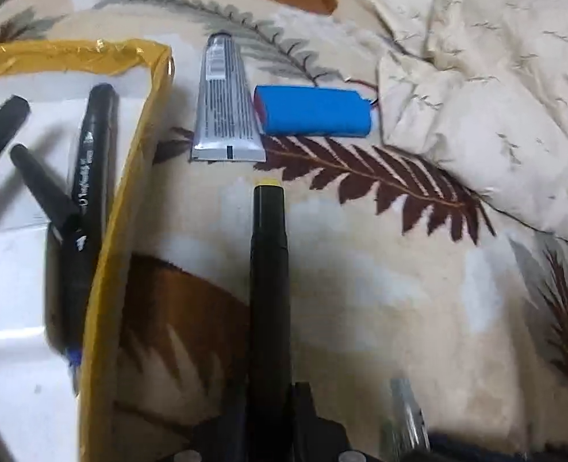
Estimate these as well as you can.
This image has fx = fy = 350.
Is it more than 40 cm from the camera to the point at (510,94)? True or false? False
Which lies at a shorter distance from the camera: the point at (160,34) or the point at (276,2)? The point at (160,34)
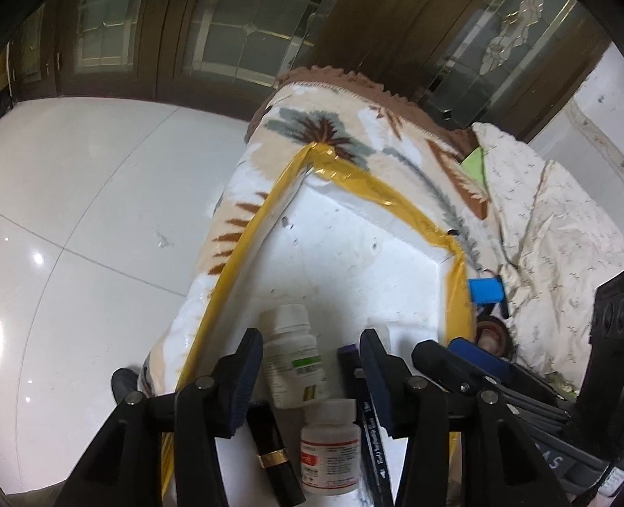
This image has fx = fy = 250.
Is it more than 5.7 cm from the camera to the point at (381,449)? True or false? True
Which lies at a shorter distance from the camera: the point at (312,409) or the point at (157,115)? The point at (312,409)
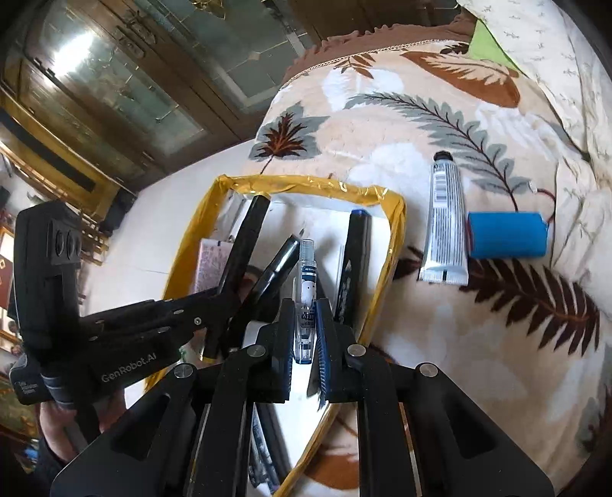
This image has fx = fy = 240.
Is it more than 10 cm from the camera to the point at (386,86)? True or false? True
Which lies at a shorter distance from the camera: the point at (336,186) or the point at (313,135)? The point at (336,186)
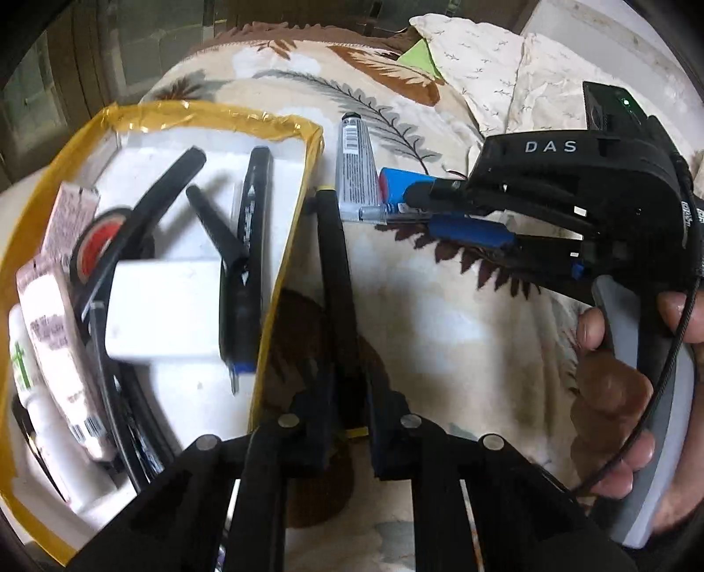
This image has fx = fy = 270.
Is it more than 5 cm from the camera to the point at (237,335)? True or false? True
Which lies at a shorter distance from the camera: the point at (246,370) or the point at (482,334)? The point at (246,370)
